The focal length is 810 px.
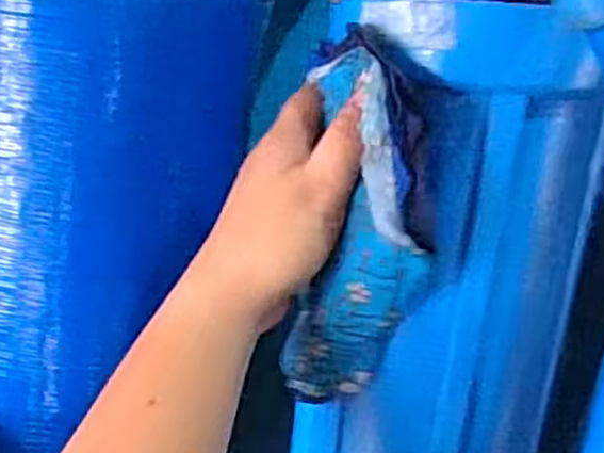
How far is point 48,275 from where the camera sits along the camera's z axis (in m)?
0.599

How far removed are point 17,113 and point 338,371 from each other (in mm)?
323

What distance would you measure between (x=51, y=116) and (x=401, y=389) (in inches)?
13.11

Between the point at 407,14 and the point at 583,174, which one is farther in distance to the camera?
the point at 583,174

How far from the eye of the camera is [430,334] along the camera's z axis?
0.372m

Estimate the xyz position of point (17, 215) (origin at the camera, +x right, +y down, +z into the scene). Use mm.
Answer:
(-211, -8, 580)

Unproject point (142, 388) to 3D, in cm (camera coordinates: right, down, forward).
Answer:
(-6.4, 6.5, 31.9)

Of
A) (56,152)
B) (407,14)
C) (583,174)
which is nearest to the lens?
(407,14)

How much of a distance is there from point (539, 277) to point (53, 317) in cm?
37.4

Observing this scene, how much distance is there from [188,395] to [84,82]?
1.072ft

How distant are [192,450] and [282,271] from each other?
82 mm

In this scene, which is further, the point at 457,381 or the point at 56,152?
the point at 56,152

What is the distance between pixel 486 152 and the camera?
34.7cm

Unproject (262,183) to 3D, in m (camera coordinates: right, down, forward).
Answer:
(-0.018, -0.019, 0.356)

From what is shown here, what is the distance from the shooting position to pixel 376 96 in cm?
33.7

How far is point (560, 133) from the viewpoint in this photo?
0.367 metres

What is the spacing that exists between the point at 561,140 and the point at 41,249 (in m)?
0.386

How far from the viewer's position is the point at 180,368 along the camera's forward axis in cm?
32.1

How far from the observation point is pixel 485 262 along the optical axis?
14.15 inches

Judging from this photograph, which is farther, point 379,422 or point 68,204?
point 68,204

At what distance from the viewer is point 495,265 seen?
36.2 centimetres

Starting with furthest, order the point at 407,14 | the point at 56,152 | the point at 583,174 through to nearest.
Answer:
1. the point at 56,152
2. the point at 583,174
3. the point at 407,14

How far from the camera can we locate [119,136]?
0.601m
